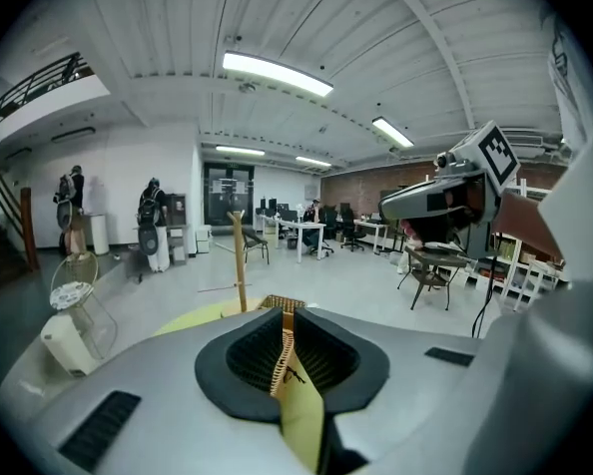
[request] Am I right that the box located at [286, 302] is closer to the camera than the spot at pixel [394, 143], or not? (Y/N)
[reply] Y.
